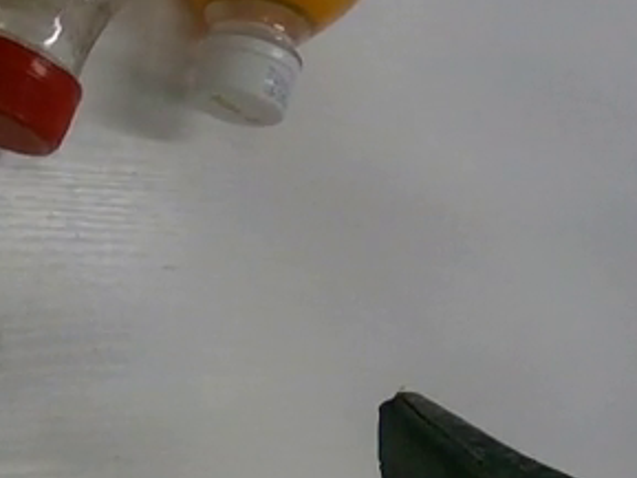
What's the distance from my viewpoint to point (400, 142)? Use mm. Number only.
358
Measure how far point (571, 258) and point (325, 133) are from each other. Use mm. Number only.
175
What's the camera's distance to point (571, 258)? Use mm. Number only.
446
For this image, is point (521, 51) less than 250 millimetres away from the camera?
No.
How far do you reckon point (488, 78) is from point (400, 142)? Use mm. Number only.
68
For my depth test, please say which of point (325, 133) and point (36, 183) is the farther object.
point (325, 133)
